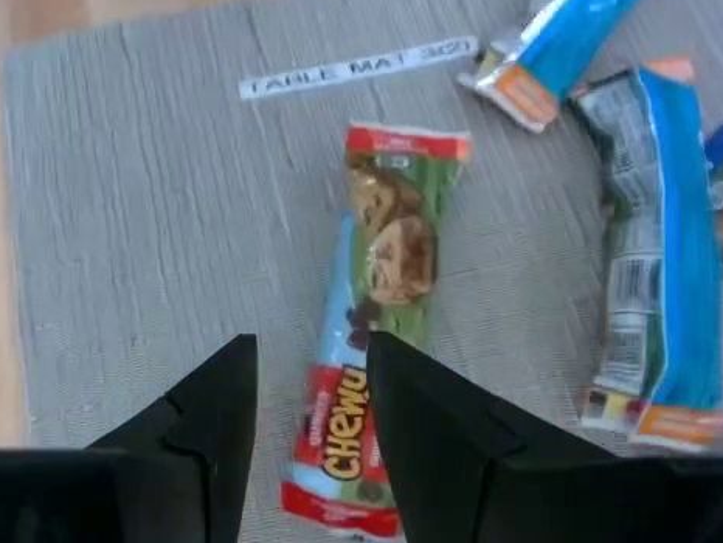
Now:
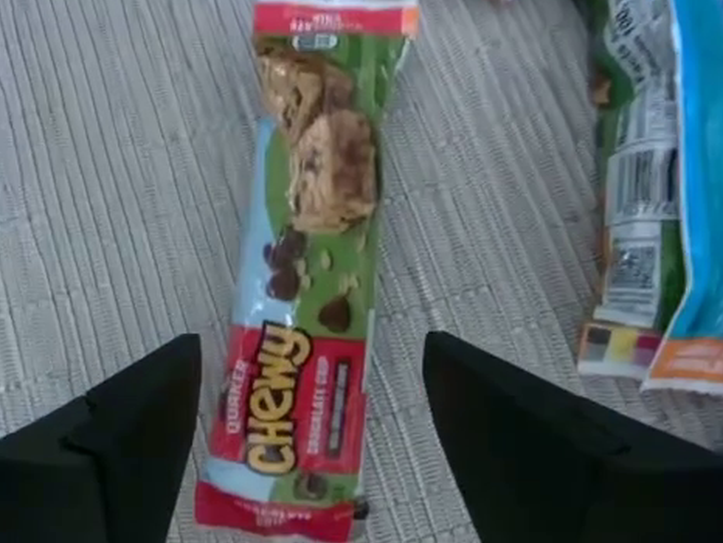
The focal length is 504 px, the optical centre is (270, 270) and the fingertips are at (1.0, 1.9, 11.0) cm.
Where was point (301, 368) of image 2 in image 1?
[369, 402]
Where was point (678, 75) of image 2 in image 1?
[663, 206]
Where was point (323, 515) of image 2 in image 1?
[377, 515]
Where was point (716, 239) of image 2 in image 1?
[689, 332]
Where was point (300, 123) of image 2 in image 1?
[378, 221]
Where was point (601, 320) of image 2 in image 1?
[599, 386]
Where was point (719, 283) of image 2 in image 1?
[691, 365]
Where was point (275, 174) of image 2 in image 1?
[356, 256]
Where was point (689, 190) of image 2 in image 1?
[668, 292]
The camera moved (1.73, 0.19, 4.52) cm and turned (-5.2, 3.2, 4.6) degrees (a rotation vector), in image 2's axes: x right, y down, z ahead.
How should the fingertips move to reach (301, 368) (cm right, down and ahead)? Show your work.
Match in image 1: (369, 402)
Lens distortion: small
Without the rotation = (369, 402) rotated by (5.2, -3.2, -4.6) degrees = (347, 346)
Disparity in x = 347 - 301 = 46 px
Pixels from centre = 347 - 270 = 77 px
Depth = (focal length × move right - pixels from centre × move ahead) / disparity = (504 × 1.73 - 77 × 4.52) / 46 = (871.92 - 348.04) / 46 = 523.88 / 46 = 11.4 cm
Right of the camera = (x - centre x) × depth / focal length = (301 - 270) × 11.4 / 504 = 0.7 cm
Down from the camera = (y - centre y) × depth / focal length = (368 - 270) × 11.4 / 504 = 2.2 cm
From the fingertips = (right, down, depth) - fingertips = (0.7, 2.2, 11.4) - (1.0, 1.9, 11.0) = (-0.3, 0.3, 0.4) cm
Is that point where the fingertips would close? yes
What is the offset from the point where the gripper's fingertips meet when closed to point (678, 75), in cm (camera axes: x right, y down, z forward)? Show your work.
Match in image 1: (663, 206)
Lens distortion: small
Without the rotation = (663, 206) rotated by (5.2, -3.2, -4.6) degrees = (618, 133)
Disparity in x = 618 - 678 = -60 px
Pixels from centre = 618 - 270 = 348 px
Depth = (focal length × move right - pixels from centre × move ahead) / disparity = (504 × 1.73 - 348 × 4.52) / (-60) = (871.92 - 1572.96) / (-60) = -701.04 / (-60) = 11.7 cm
Right of the camera = (x - centre x) × depth / focal length = (678 - 270) × 11.7 / 504 = 9.5 cm
Down from the camera = (y - centre y) × depth / focal length = (75 - 270) × 11.7 / 504 = -4.5 cm
From the fingertips = (right, down, depth) - fingertips = (9.5, -4.5, 11.7) - (1.0, 1.9, 11.0) = (8.5, -6.4, 0.7) cm
Is that point where the fingertips would close? no
